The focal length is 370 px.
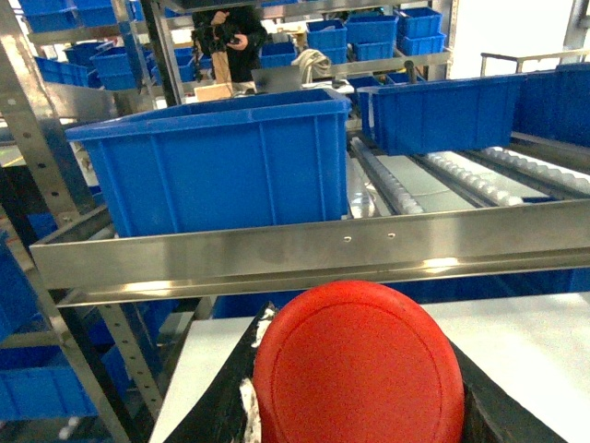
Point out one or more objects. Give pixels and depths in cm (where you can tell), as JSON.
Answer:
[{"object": "person", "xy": [230, 36]}, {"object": "red button", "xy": [359, 365], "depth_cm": 6.9}]

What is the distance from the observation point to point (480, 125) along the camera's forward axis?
3.012 feet

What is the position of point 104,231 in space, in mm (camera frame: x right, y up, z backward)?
(-320, 3, -602)

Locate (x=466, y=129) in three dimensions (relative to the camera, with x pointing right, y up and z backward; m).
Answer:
(0.408, 0.258, -0.923)

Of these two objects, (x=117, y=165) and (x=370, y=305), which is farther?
(x=117, y=165)

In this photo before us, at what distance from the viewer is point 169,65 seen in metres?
1.038

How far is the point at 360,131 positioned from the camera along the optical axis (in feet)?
4.280

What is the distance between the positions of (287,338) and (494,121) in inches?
39.58

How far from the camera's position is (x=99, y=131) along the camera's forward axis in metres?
0.443

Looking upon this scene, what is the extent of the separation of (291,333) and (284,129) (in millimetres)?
402

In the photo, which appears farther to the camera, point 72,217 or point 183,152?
point 72,217

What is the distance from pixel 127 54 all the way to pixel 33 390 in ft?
3.122

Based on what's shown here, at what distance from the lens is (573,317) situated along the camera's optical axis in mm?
544

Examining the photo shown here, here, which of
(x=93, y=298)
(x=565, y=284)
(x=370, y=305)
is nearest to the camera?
(x=370, y=305)

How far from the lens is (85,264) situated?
515 millimetres

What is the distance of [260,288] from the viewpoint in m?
0.528

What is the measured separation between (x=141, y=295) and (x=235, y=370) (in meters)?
0.516

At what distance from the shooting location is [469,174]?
2.410 ft
